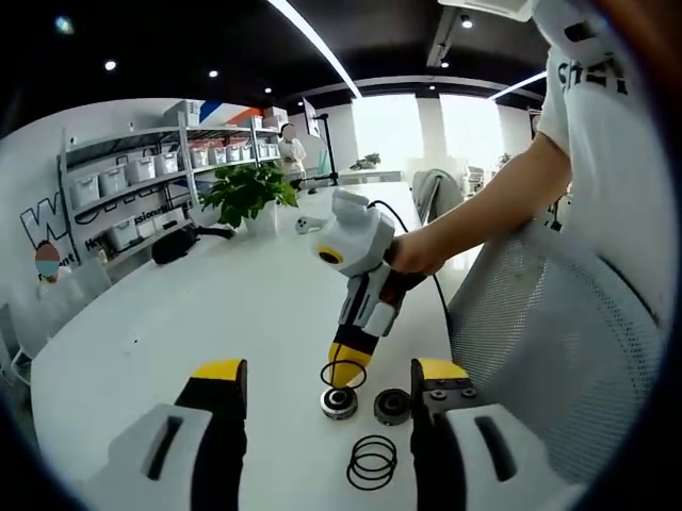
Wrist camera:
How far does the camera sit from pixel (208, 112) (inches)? 106.0in.
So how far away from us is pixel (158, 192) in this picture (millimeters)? 2109mm.
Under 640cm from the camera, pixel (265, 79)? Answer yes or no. Yes.
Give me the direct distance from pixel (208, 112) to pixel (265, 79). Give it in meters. 1.570m.
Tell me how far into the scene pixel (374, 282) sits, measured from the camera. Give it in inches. 8.5in.
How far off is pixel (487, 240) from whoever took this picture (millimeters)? 247mm.
